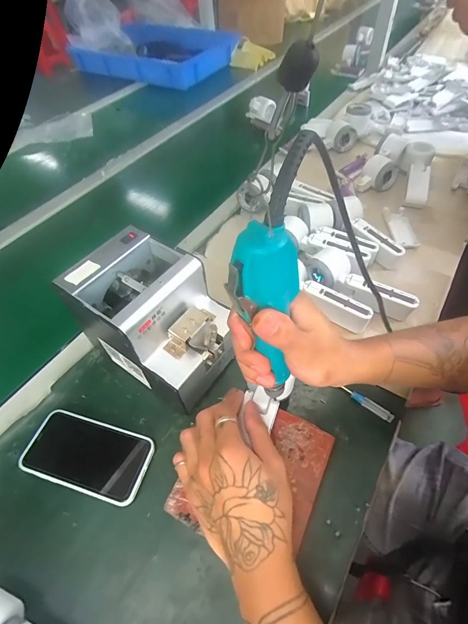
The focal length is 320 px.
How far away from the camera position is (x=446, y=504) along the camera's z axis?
0.460m

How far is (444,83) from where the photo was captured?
0.887 meters

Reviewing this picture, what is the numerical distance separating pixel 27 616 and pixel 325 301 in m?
0.466

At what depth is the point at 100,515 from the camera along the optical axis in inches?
13.69

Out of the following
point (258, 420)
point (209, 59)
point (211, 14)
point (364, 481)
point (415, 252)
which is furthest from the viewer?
point (211, 14)

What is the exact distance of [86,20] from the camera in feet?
4.132

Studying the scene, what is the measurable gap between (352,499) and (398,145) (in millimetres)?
709

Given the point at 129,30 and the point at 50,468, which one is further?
the point at 129,30

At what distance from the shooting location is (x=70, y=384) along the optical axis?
44.3cm

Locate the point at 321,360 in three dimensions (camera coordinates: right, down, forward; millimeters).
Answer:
(70, 39, 262)

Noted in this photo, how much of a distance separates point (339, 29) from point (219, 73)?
0.947 meters

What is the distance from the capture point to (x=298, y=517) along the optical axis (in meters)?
0.309

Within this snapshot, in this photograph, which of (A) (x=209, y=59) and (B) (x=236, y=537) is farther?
(A) (x=209, y=59)

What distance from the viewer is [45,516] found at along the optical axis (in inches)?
13.78

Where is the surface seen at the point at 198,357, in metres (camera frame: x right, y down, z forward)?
(-0.041, 0.053, 0.378)

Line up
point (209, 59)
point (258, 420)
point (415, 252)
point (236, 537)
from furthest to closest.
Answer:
point (209, 59)
point (415, 252)
point (258, 420)
point (236, 537)

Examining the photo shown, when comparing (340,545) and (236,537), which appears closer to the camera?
(236,537)

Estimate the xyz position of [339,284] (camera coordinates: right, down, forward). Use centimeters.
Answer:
(16.0, -4.2, 49.3)

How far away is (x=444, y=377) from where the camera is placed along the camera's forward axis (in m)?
0.326

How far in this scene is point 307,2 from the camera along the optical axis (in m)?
1.445

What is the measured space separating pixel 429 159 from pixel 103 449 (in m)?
0.796

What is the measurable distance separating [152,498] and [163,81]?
4.239ft

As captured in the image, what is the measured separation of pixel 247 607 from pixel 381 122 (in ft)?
3.372
